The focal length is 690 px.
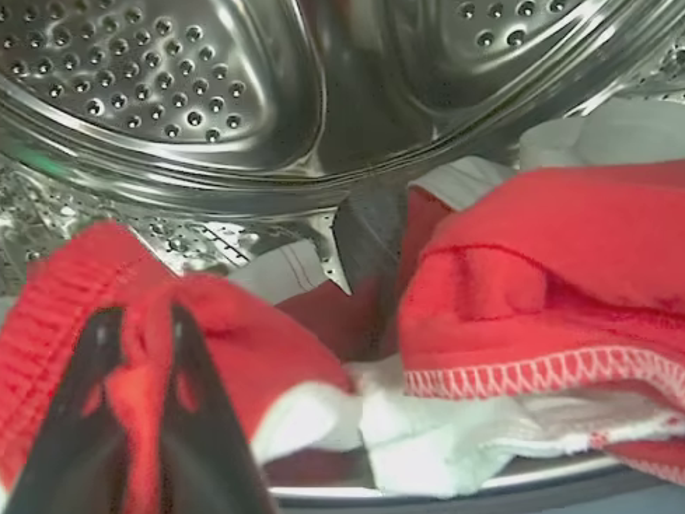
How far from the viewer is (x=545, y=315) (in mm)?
122

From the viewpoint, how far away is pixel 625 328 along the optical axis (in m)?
0.121

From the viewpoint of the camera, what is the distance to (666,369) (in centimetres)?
11.7

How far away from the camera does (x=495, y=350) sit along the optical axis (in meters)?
0.120

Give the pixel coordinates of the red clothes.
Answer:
(222,342)
